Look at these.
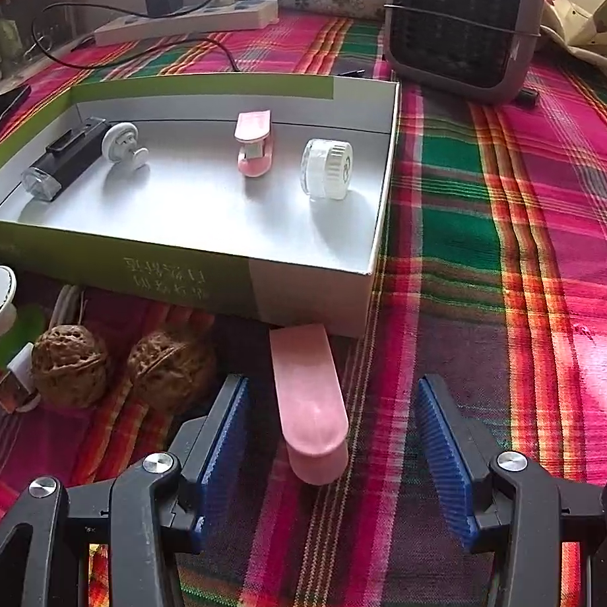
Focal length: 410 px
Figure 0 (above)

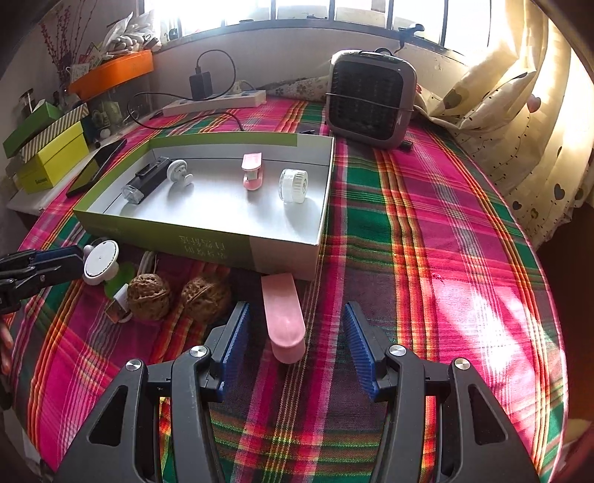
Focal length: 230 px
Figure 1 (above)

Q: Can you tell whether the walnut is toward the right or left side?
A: left
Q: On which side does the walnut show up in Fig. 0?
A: left
